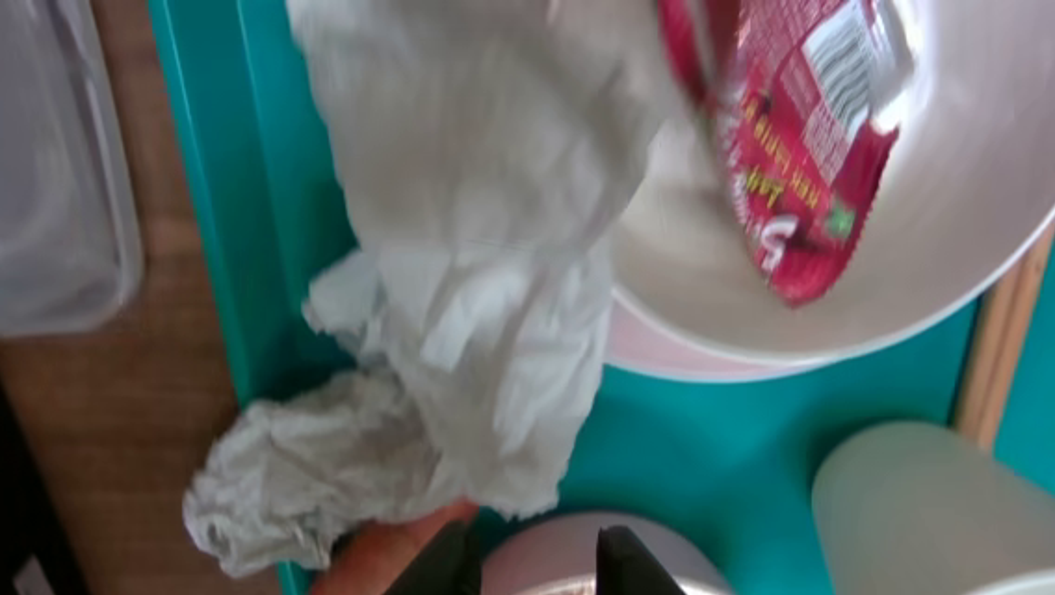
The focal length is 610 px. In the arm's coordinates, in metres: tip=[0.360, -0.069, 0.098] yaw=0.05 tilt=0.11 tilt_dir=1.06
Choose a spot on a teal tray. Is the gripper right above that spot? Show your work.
Teal tray: at (697, 456)
Spot straight below the gripper: (525, 424)
Offset right in the picture ≈ 0.062 m
Offset up in the picture ≈ -0.046 m
Picture right, in the arm's axes = (cos(yaw), sin(yaw)) = (cos(0.05), sin(0.05)) = (0.999, 0.050)
Picture up, in the arm's axes = (-sin(yaw), cos(yaw)) = (-0.050, 0.999)
Move = offset right × picture right + offset up × picture up = 0.062 × (0.999, 0.050) + (-0.046) × (-0.050, 0.999) = (0.064, -0.043) m
Goal = tip + move = (0.360, -0.069) + (0.064, -0.043) = (0.424, -0.112) m
Distance to move = √(0.064² + (-0.043)²) = 0.077 m
Lined up (within 0.02 m)? 0.077 ≥ 0.02, so no
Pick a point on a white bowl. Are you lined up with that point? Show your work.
White bowl: at (1018, 58)
Spot straight below the gripper: (525, 424)
Offset right in the picture ≈ 0.115 m
Offset up in the picture ≈ 0.077 m
Picture right, in the arm's axes = (cos(yaw), sin(yaw)) = (cos(0.05), sin(0.05)) = (0.999, 0.050)
Picture up, in the arm's axes = (-sin(yaw), cos(yaw)) = (-0.050, 0.999)
Move = offset right × picture right + offset up × picture up = 0.115 × (0.999, 0.050) + 0.077 × (-0.050, 0.999) = (0.111, 0.083) m
Goal = tip + move = (0.360, -0.069) + (0.111, 0.083) = (0.471, 0.014) m
Distance to move = √(0.111² + 0.083²) = 0.139 m
Lined up (within 0.02 m)? 0.139 ≥ 0.02, so no
